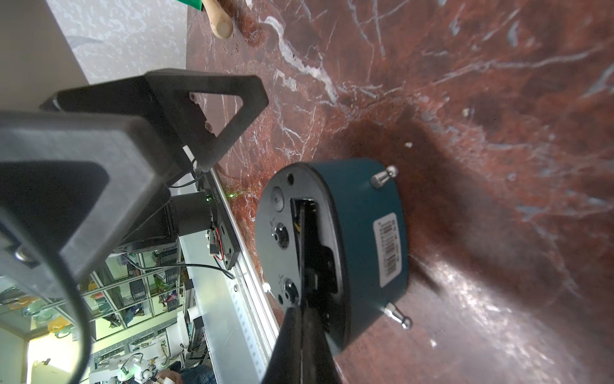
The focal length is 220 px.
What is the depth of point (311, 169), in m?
0.092
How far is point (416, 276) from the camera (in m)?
0.116
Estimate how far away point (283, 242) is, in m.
0.109
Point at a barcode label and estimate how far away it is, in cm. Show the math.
Position in the image: (384, 226)
Edge pixels: (384, 216), (392, 279)
Size in the image = √((392 - 384)² + (279 - 216)²) = 64 px
Real size ≈ 2.8 cm
Distance = focal length × real size / size in the image = 220 × 2.8 / 64 = 9.6 cm
